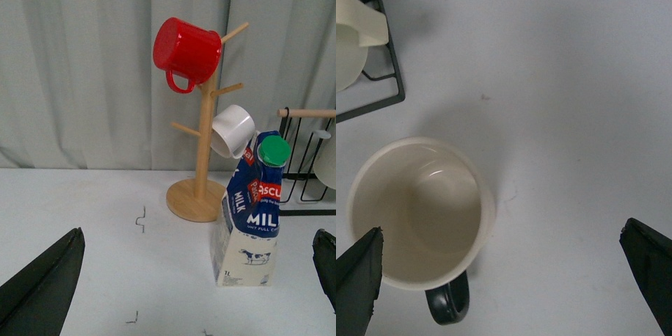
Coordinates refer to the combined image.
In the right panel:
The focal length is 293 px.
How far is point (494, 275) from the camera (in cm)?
24.7
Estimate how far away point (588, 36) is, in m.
0.27
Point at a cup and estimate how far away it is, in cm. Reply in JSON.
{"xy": [420, 210], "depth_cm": 26.6}
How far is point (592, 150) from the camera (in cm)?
24.9
